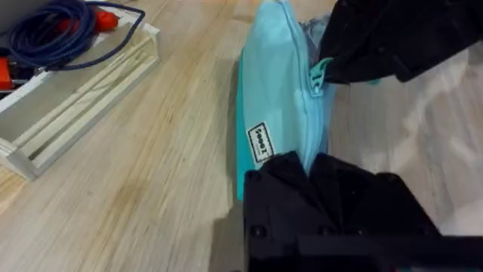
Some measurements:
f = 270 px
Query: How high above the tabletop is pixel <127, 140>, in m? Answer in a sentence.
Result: Its height is 0.000 m.
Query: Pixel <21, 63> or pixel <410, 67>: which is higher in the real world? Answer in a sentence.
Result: Pixel <410, 67> is higher.
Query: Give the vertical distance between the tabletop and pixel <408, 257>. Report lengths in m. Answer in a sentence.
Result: It's 0.167 m up.
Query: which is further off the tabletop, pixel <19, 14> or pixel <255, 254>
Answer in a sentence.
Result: It's pixel <255, 254>.
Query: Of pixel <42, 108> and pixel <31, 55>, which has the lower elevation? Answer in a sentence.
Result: It's pixel <42, 108>.
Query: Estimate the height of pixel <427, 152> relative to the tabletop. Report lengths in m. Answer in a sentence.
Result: It's 0.000 m up.
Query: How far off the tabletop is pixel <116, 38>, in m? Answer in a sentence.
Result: Its height is 0.038 m.
